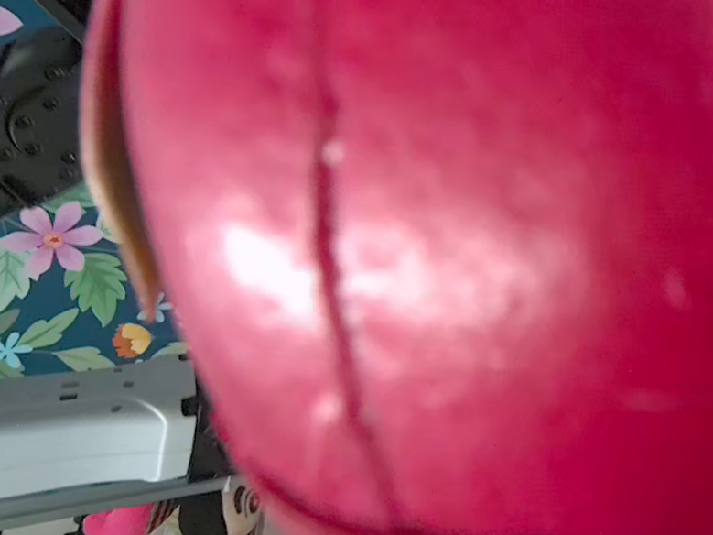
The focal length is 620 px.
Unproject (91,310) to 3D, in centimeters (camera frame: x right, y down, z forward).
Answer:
(-25.8, 3.2, 81.7)

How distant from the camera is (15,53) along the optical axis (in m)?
0.352

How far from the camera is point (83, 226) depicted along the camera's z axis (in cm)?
78.1

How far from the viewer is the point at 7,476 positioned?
0.454 meters

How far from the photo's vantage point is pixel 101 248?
795 mm

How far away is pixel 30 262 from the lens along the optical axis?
2.571 feet

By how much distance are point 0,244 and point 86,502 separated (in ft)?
1.241

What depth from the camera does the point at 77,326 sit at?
821mm

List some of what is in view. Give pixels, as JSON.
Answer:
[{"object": "fruit", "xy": [582, 142]}]

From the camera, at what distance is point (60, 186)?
0.365 metres

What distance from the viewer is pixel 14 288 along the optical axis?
790 millimetres

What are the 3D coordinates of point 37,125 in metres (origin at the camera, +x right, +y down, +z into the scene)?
(-0.137, -0.065, 0.349)
